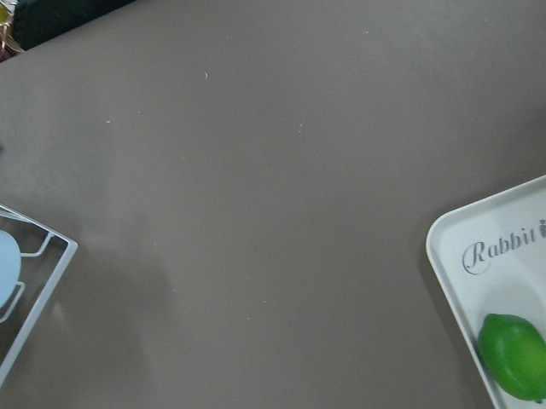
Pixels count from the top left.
What's the depth of pixel column 455, row 90 in this frame, in cm? Answer: 40.6 centimetres
Please tell me the depth of pixel column 350, row 103 as seen from the camera. (in cm) Answer: 41.5 centimetres
How much distance separates the camera from pixel column 130, row 145, in cm? Answer: 43.0 centimetres
In this picture, how far from the camera is pixel column 377, row 391, in cm? Answer: 35.5 centimetres
what is distance of pixel column 190, row 336 to the camera
(in cm) Answer: 38.1 centimetres
Does the gap between the lens and pixel column 440, row 60 exceed 21 centimetres? Write 1 for yes and 0 for no. Answer: 1
Need depth of pixel column 48, row 207 from the camera. (in cm) Answer: 42.4 centimetres
